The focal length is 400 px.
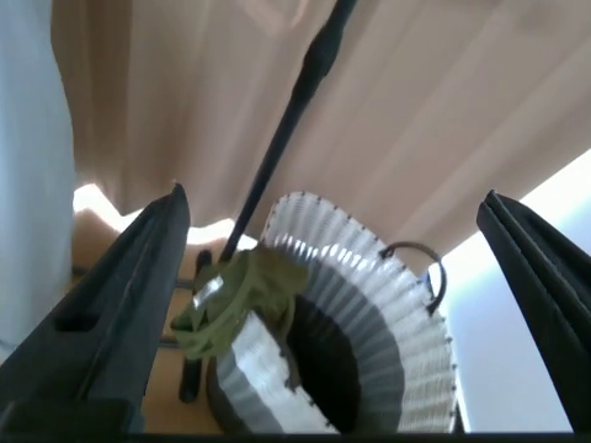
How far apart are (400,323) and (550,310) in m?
0.69

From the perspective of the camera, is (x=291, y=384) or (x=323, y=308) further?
(x=323, y=308)

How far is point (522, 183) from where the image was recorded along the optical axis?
0.90m

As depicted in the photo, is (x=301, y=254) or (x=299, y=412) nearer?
(x=299, y=412)

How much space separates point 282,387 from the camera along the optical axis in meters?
0.54

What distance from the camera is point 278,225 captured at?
0.81 metres

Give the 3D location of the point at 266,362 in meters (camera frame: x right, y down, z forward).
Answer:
(-0.040, 0.198, 0.560)

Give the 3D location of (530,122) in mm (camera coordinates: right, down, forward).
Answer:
(471, -199, 779)

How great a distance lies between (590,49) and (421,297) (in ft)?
1.67

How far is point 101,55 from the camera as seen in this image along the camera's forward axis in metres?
0.71

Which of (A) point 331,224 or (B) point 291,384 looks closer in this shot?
(B) point 291,384

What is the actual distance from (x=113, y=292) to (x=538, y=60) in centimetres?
81.8

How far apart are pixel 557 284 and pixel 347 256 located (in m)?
0.70

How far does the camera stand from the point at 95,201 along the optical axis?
100.1 cm

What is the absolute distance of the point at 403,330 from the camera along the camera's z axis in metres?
0.75

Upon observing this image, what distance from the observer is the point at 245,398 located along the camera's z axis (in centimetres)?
61.7

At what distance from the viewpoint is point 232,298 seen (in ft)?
1.78

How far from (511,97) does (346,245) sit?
428mm

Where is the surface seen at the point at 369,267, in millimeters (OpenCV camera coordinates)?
(142, 88, 758)

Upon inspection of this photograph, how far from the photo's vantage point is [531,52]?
682mm

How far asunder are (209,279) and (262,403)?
0.642 ft
